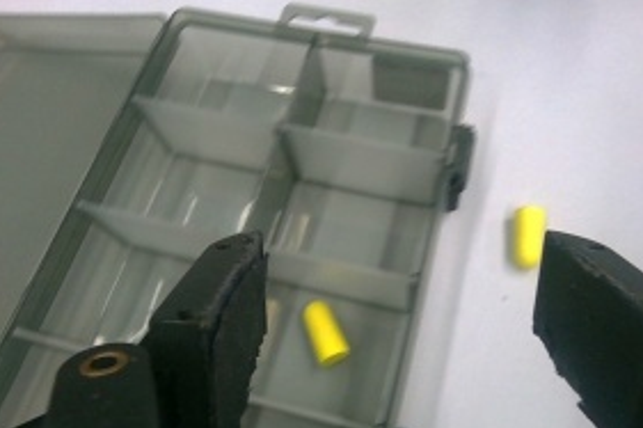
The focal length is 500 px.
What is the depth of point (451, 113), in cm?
19.5
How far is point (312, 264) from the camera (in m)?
0.175
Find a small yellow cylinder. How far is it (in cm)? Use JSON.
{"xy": [330, 346], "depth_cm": 18.7}
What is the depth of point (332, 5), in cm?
27.0
